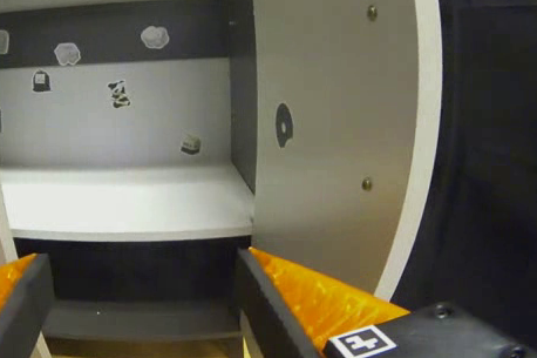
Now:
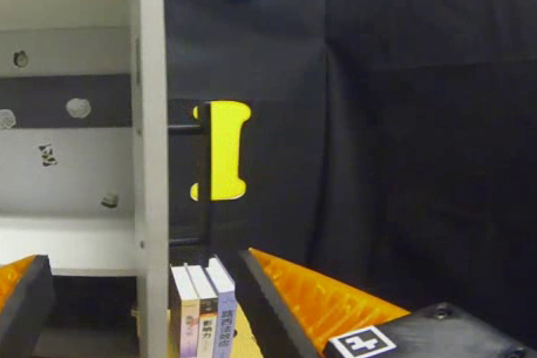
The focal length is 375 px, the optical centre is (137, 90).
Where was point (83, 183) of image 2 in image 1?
[161, 126]
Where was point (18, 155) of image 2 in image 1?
[83, 96]
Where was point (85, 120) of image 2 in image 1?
[162, 51]
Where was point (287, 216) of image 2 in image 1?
hidden
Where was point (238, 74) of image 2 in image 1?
hidden
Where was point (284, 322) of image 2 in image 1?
on the gripper
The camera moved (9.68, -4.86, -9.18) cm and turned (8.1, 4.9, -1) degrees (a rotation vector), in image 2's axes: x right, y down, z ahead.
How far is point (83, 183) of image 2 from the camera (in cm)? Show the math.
Match in image 1: (161, 126)
Lens distortion: too large to triangulate
Estimated depth ≈ 74.5 cm
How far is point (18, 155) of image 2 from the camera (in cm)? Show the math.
Match in image 1: (83, 96)
Lens distortion: too large to triangulate
Estimated depth ≈ 74.5 cm
